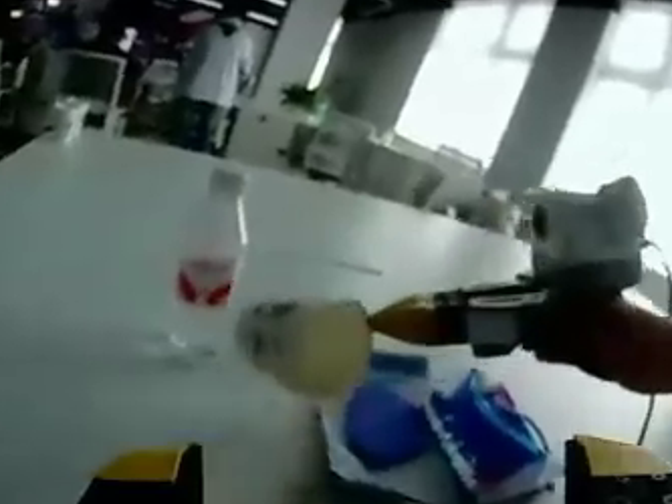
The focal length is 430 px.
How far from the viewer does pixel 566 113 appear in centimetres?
274.0

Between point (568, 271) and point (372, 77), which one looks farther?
point (372, 77)

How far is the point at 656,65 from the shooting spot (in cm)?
208.3

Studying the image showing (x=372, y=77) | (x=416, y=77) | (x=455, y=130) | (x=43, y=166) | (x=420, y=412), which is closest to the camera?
(x=420, y=412)

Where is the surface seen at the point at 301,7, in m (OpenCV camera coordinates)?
(-0.518, -3.293, 5.086)

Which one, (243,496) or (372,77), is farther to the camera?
(372,77)

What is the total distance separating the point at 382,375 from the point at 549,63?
3.40m

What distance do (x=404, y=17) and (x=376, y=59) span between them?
69.7 cm

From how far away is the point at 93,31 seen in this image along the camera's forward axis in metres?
2.92

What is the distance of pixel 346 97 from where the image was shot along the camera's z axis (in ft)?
18.83

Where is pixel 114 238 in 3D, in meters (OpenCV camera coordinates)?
(-0.304, -0.020, 0.530)

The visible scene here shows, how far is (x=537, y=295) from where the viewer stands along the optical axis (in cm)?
25.9

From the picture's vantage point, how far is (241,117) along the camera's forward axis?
3147 millimetres

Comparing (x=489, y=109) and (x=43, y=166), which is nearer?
(x=43, y=166)

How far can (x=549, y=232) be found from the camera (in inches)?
9.87

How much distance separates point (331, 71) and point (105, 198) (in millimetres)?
6144

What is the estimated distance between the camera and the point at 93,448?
242 millimetres

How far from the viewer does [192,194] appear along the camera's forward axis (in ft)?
2.64

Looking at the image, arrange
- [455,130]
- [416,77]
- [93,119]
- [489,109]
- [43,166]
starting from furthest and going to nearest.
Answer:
[416,77]
[455,130]
[489,109]
[93,119]
[43,166]

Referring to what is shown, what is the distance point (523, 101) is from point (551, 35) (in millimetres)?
664

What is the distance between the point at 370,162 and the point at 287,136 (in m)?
0.95

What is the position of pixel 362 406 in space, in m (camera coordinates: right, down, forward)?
(0.023, 0.142, 0.378)

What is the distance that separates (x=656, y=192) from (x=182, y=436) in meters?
2.77
